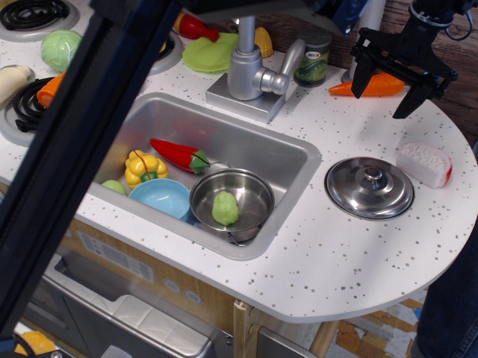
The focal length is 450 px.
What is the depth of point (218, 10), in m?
0.16
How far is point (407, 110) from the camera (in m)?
0.46
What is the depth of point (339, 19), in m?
0.17
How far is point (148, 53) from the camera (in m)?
0.16
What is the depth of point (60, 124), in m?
0.16
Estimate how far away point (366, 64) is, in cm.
45.2
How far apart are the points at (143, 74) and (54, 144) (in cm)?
4.0
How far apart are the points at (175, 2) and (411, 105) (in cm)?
35.9
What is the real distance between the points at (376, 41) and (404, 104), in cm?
7.1
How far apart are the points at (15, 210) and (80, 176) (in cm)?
2.5
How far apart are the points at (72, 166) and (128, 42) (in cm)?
4.9
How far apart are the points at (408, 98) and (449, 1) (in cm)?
10.2
